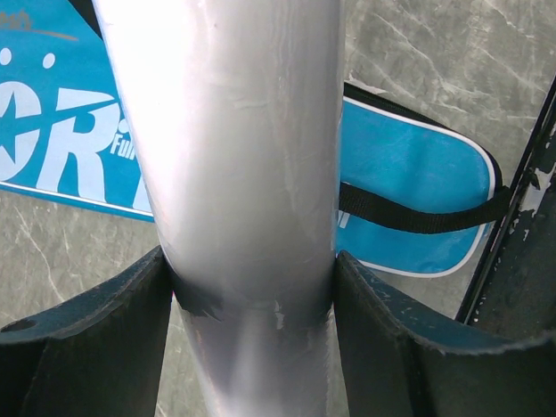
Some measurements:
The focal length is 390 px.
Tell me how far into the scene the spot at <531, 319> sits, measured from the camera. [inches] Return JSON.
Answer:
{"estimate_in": 9.9}
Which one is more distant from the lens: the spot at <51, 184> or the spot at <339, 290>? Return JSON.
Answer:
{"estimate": "spot at <51, 184>"}
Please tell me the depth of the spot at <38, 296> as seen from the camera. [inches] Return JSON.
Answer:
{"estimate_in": 14.8}
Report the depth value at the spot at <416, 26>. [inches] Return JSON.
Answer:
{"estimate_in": 11.4}
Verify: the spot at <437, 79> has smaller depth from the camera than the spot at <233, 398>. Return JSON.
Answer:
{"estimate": false}
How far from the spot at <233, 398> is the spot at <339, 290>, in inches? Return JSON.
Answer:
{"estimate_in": 2.3}
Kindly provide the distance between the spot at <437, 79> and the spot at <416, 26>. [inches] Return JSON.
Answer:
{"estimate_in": 1.8}
